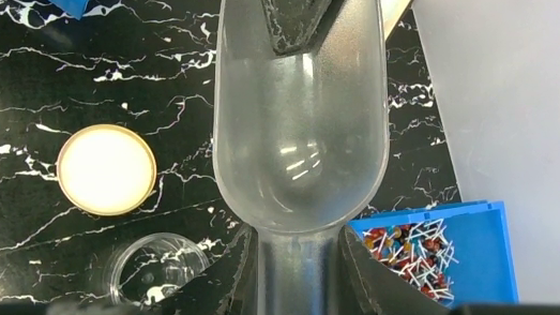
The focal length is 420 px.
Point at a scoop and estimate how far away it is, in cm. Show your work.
Position in the image: (302, 130)
Edge pixels: (221, 191), (375, 191)
Size in the image = 375 − 221 = 154 px
Physical size ≈ 5.1 cm
Distance from the camera = focal length × physical size ÷ size in the image = 420 × 5.1 ÷ 154 = 13.9 cm
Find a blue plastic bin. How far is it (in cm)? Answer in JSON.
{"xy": [483, 278], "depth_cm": 60.2}
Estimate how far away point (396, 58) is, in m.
0.67
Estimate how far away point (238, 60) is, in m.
0.15
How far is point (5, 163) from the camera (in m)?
0.35
